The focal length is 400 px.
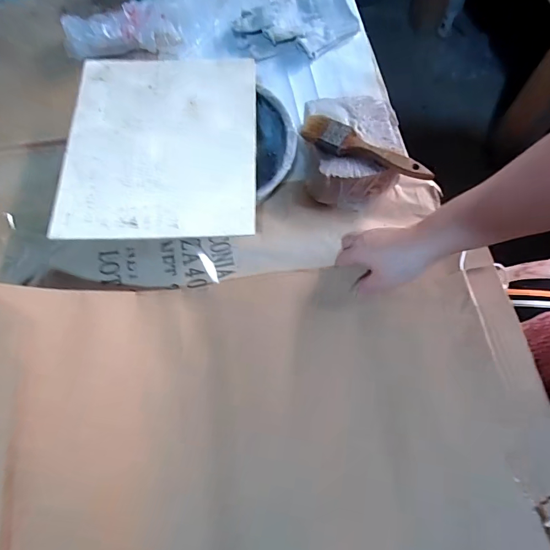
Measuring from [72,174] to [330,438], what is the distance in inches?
17.30

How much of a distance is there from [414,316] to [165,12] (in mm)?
646

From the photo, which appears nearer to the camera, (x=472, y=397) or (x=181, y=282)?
(x=472, y=397)

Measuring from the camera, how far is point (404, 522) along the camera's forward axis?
15.18 inches

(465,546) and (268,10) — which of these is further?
(268,10)

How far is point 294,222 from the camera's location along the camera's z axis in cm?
54.8

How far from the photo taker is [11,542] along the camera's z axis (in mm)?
331

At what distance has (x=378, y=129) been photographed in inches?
21.64

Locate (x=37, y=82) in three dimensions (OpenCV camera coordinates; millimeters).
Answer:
(-392, -317, 654)

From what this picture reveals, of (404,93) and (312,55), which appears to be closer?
(312,55)

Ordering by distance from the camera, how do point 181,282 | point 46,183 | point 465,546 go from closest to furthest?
1. point 465,546
2. point 181,282
3. point 46,183

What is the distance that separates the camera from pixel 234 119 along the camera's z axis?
0.534m

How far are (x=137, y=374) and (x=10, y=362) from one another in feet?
0.388

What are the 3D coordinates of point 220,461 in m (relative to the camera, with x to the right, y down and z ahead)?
(-0.057, 0.194, 0.412)

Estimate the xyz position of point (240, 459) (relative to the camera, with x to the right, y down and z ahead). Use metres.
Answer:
(-0.036, 0.194, 0.415)

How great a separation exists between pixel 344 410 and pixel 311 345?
7.9 cm

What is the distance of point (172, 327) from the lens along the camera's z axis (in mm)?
465

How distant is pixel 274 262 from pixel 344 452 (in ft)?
0.811

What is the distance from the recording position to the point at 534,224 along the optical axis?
354mm

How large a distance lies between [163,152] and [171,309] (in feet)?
0.668

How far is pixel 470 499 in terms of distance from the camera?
376 mm

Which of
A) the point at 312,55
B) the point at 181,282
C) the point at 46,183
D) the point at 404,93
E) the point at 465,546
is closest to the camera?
the point at 465,546

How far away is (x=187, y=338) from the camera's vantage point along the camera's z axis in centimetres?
46.3
